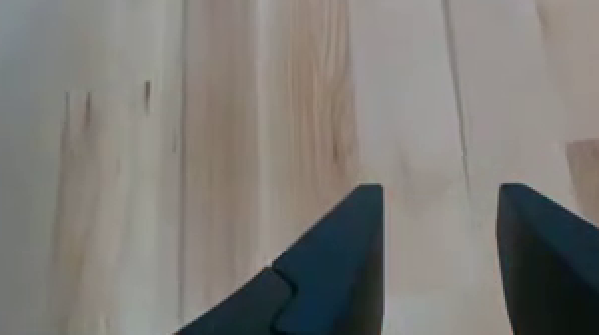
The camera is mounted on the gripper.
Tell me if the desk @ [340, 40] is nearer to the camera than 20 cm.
No.
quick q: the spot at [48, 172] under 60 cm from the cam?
Yes.
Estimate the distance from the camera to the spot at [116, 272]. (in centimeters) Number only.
28.0
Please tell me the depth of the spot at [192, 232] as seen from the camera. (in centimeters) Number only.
28.0
